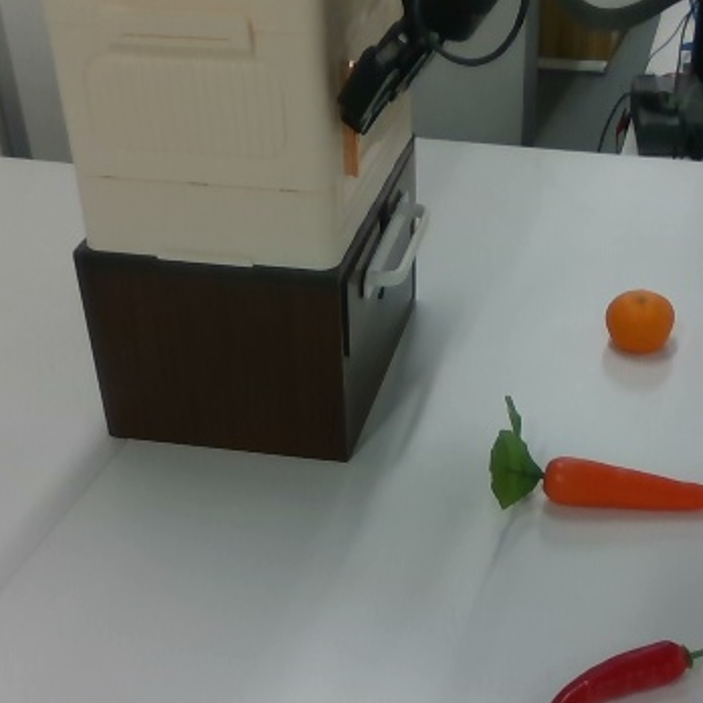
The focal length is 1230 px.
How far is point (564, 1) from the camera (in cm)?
85.5
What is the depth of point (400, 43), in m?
0.990
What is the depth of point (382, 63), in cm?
98.1
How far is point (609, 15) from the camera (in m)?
0.843
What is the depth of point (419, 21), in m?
0.977
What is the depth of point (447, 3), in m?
0.962
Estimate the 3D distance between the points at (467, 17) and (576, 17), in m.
0.133
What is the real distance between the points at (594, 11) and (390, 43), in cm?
20.1
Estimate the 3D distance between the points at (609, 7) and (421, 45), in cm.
21.4
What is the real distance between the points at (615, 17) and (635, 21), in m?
0.015
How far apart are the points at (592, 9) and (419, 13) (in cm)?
18.0
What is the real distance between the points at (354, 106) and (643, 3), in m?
0.298
